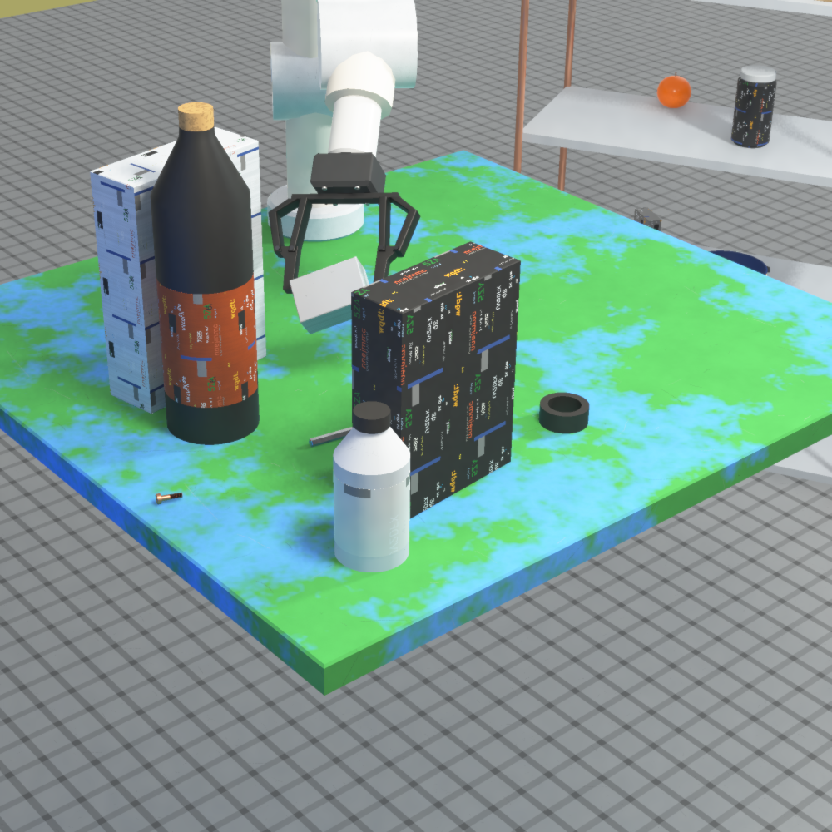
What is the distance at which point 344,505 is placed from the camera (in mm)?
1297

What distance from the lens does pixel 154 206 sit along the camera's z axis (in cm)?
139.9

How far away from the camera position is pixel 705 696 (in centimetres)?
264.1

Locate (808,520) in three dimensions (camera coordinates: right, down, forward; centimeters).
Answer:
(76.1, 20.2, 310.7)

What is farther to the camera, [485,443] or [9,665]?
[9,665]

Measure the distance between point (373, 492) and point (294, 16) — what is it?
0.748 meters

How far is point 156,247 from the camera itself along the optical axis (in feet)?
4.661

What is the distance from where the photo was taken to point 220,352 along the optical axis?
1.448 metres

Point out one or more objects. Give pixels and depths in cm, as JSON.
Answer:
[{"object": "box", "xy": [442, 364], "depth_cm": 134.3}]

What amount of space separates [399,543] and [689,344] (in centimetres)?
50.8

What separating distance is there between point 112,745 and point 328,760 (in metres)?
0.342

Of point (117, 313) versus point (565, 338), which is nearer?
point (117, 313)

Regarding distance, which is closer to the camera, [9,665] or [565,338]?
[565,338]

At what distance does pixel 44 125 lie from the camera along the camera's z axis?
5006 mm

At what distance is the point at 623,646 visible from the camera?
2756 mm

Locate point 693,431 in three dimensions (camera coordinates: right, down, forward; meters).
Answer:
(0.265, 0.015, 1.527)

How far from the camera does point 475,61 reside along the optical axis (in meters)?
5.633

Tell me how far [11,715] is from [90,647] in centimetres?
20.2
